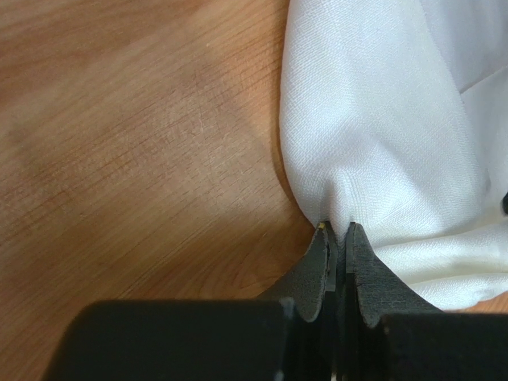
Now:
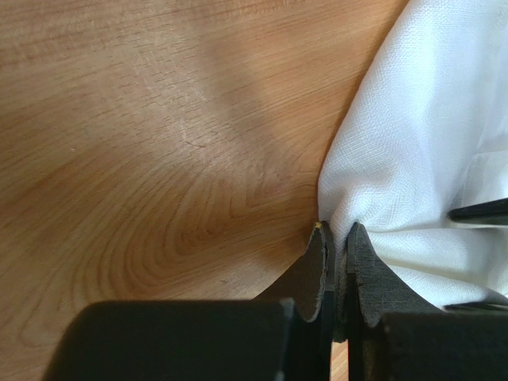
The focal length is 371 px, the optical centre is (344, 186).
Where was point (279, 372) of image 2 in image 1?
on the gripper
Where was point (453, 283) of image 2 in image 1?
hidden
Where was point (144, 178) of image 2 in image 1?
hidden
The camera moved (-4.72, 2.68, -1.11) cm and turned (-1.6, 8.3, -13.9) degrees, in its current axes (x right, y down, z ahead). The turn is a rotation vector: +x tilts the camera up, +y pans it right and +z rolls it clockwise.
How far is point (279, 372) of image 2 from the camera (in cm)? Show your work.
In image 1: it moves with the camera, so can't triangulate
Estimated depth ~ 3.2 cm
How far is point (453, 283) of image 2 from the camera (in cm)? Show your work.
In image 1: hidden, so can't triangulate
Estimated depth ~ 18.0 cm
